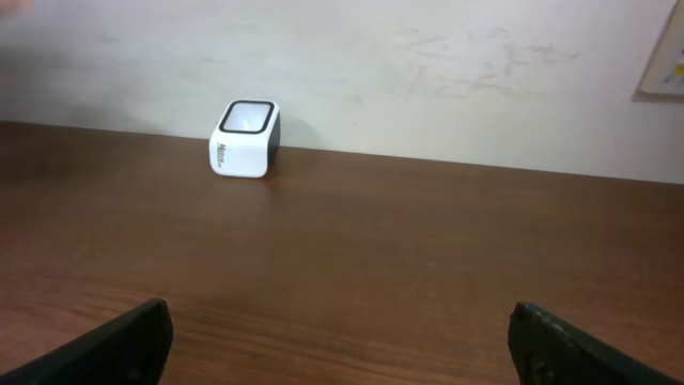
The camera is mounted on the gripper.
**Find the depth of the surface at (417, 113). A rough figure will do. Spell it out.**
Fifty-eight centimetres.

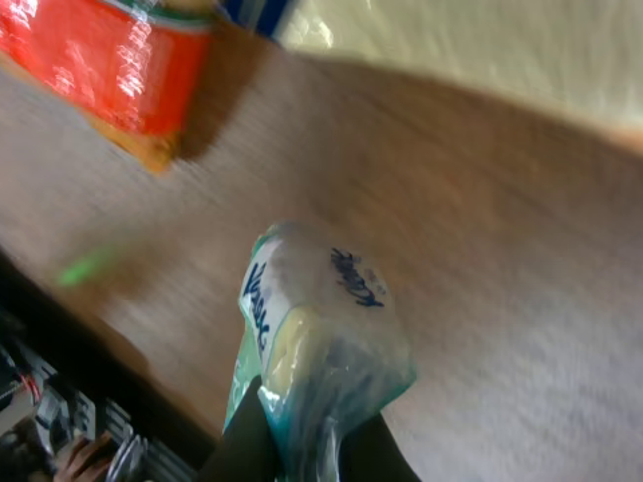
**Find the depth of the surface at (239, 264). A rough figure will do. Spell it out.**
Nineteen centimetres.

